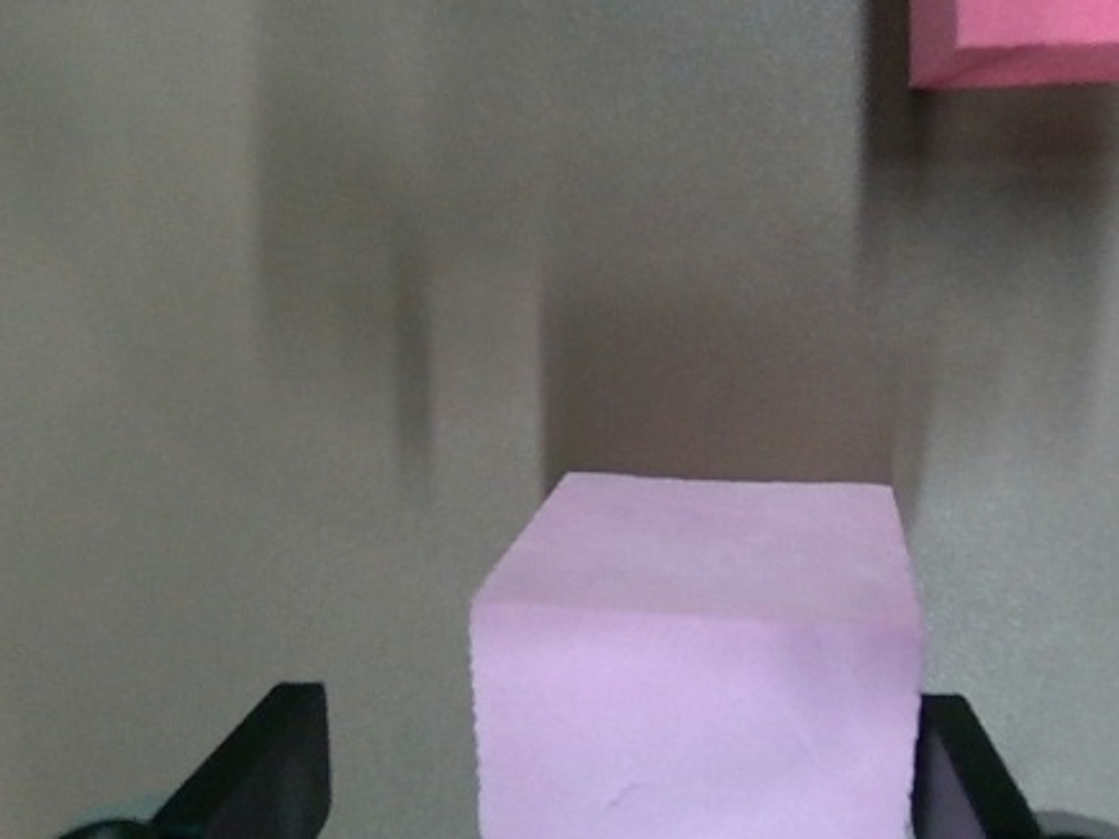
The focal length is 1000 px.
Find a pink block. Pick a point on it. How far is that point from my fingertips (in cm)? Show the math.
Where the fingertips would meet: pixel (623, 743), depth ≈ 16.4 cm
Pink block: pixel (696, 650), depth ≈ 13.7 cm
Ahead = object depth - fingertip depth = 13.7 - 16.4 = -2.7 cm
Right of the fingertips ≈ 1.2 cm
Down from the fingertips ≈ -2.3 cm
Distance = √(ahead² + right² + down²) = √((-2.7)² + 1.2² + (-2.3)²) = 3.7 cm
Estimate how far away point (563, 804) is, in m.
0.145
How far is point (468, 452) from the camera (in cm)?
19.9
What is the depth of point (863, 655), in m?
0.134
